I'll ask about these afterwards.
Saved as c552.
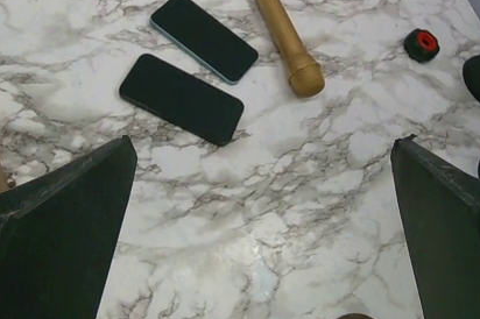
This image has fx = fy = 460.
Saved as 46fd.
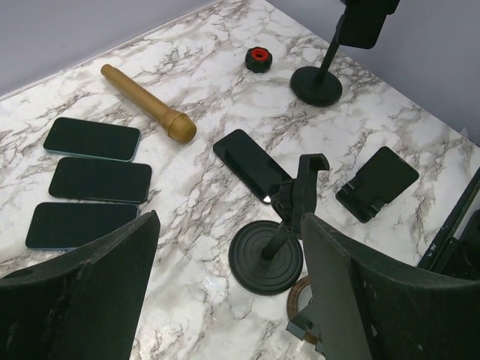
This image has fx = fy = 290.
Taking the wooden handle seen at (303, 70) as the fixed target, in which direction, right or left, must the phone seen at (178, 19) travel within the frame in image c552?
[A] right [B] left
[A]
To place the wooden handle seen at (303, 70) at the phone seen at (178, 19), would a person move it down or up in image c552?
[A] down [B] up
[B]
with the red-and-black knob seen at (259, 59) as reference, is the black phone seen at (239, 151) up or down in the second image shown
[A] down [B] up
[A]
